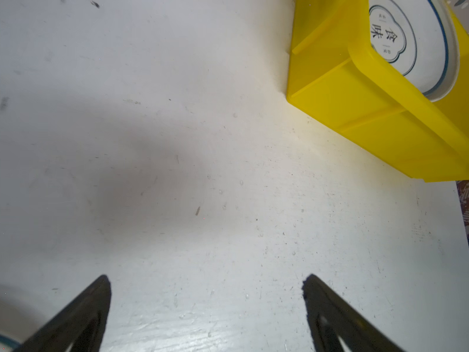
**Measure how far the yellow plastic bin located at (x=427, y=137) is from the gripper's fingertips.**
About 33.8 cm from the yellow plastic bin located at (x=427, y=137).

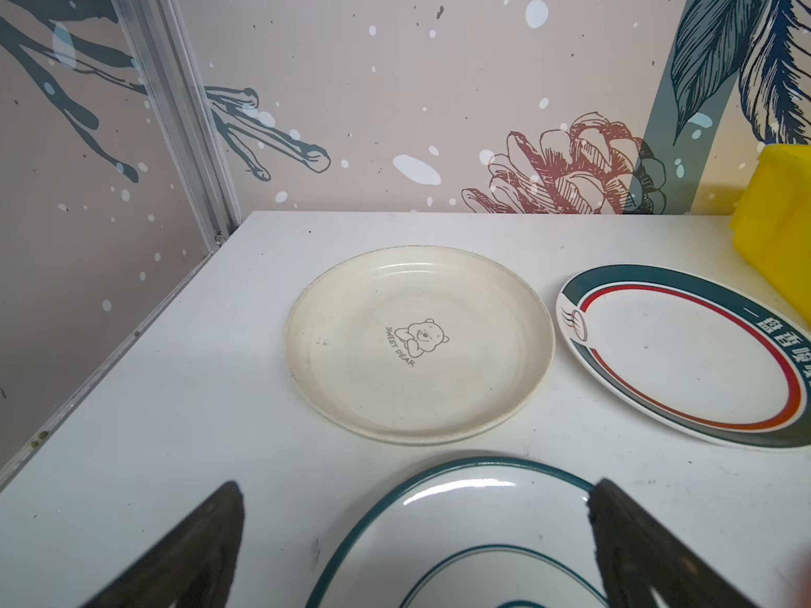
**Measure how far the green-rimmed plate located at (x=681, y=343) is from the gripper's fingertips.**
About 27.9 cm from the green-rimmed plate located at (x=681, y=343).

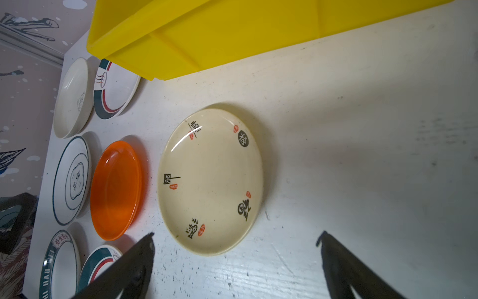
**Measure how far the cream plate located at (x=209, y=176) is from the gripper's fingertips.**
About 12.0 cm from the cream plate located at (x=209, y=176).

